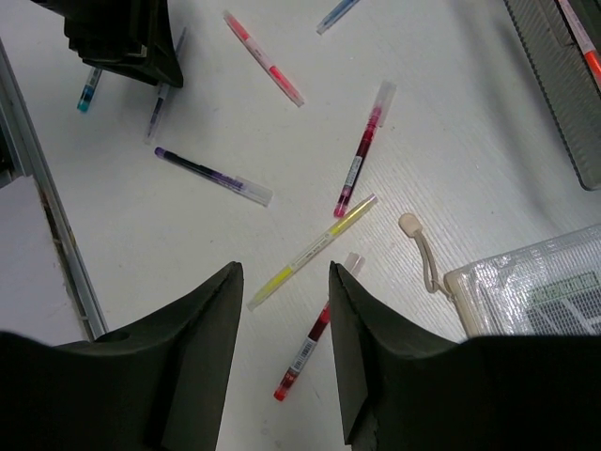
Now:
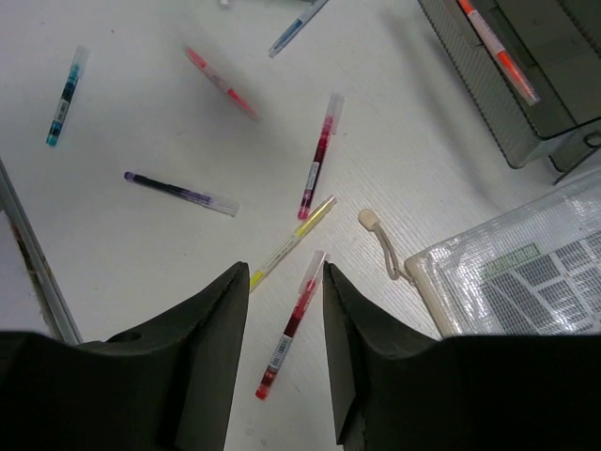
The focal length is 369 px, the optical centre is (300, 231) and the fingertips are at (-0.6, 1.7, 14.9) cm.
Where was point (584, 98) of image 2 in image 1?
out of view
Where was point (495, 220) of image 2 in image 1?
[551, 241]
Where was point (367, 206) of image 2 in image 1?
[410, 210]
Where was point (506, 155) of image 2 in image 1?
[580, 174]
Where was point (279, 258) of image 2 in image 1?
[310, 256]
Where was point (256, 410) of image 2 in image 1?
[273, 410]
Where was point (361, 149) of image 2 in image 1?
[409, 147]
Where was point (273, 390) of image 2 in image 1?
[292, 392]
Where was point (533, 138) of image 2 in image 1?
out of view
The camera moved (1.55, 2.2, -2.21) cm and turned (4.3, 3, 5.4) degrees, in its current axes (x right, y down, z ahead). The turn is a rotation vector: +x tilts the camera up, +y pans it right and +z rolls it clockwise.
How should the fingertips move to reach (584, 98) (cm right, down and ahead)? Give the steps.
Same point in image 1: out of view, so can't triangulate
Estimated depth ~ 26.7 cm
Right of the camera ~ 20.8 cm
Down from the camera ~ -9.7 cm
From the fingertips = (right, down, depth) - fingertips = (20.8, -9.7, 26.7) - (-0.6, 1.7, 14.9) = (21.4, -11.4, 11.8) cm
Would closing now pinch that exact spot? no
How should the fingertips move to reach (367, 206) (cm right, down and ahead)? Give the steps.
Same point in image 1: (410, 210)
Lens distortion: small
Corrected for the turn = (410, 210) rotated by (-4.3, -3, -5.4) degrees = (388, 229)
Parallax in y = 229 - 206 = 23 px
Pixels from centre = 229 - 231 = -2 px
Depth = (focal length * move down - pixels from centre * move ahead) / parallax = (369 * 2.2 - (-2) * (-2.21)) / 23 = (811.8 - 4.42) / 23 = 807.38 / 23 = 35.1 cm
Right of the camera = (x - centre x) * depth / focal length = (367 - 300) * 35.1 / 369 = 6.4 cm
Down from the camera = (y - centre y) * depth / focal length = (206 - 231) * 35.1 / 369 = -2.4 cm
From the fingertips = (right, down, depth) - fingertips = (6.4, -2.4, 35.1) - (-0.6, 1.7, 14.9) = (7.0, -4.1, 20.2) cm
Would closing now pinch that exact spot? no
